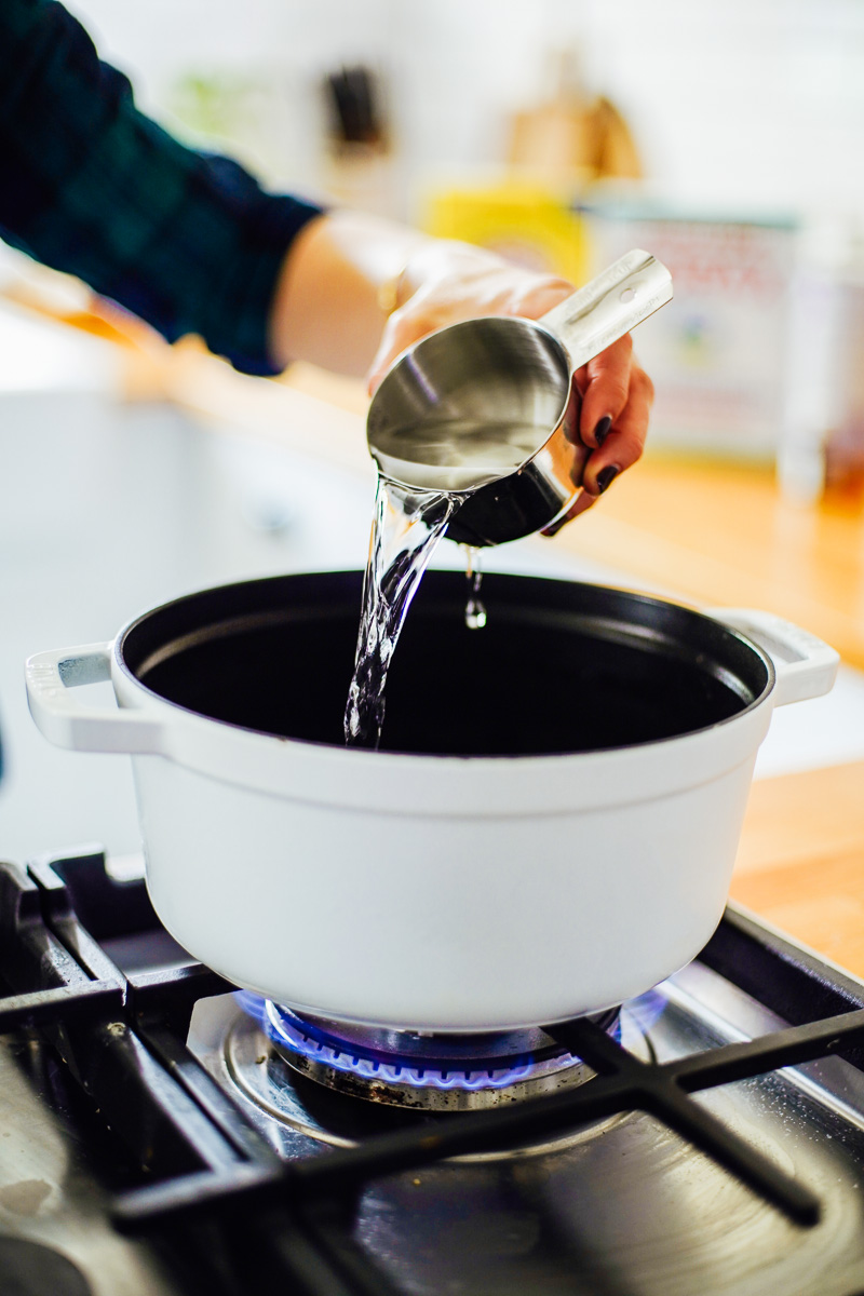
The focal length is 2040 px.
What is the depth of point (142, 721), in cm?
69.4
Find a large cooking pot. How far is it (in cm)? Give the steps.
Position in the image: (455, 805)
Opposite edges: (40, 727), (746, 792)
Size in the image = sqrt((746 - 40)**2 + (792 - 727)**2) = 709 px
Real size ~ 24.5 cm
Distance from the camera = focal length * real size / size in the image = 2040 * 24.5 / 709 = 70.5 cm
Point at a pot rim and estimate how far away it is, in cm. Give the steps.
Position in the image: (448, 772)
Opposite edges: (122, 705), (748, 757)
Size in the image = sqrt((748 - 122)**2 + (757 - 705)**2) = 628 px
Real size ~ 20.6 cm
Distance from the camera = focal length * real size / size in the image = 2040 * 20.6 / 628 = 66.9 cm
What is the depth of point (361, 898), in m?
0.682
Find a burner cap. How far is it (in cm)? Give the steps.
Position in the image: (426, 1061)
Opposite edges: (278, 1050), (591, 1074)
Size in the image = sqrt((591 - 278)**2 + (1074 - 1050)**2) = 314 px
Real size ~ 11.8 cm
Distance from the camera = focal length * real size / size in the image = 2040 * 11.8 / 314 = 76.7 cm
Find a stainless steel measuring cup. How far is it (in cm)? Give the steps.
Position in the image: (507, 404)
Opposite edges: (414, 487), (655, 259)
Size in the image = sqrt((655 - 414)**2 + (487 - 259)**2) = 332 px
Real size ~ 13.7 cm
Distance from the camera = focal length * real size / size in the image = 2040 * 13.7 / 332 = 84.2 cm
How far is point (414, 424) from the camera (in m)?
0.854
